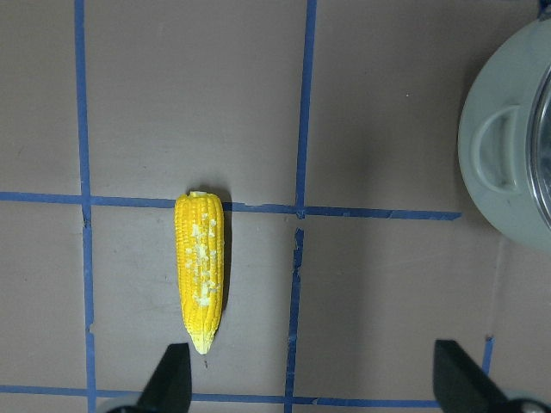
Q: The corn seen at (198, 211) — how much sideways and how much up or down to line up? Measure in inches.
A: 3.7 inches to the left; 1.1 inches up
Q: Going 22 inches along the direction the fingers point: short of the corn seen at (198, 211) still?
A: no
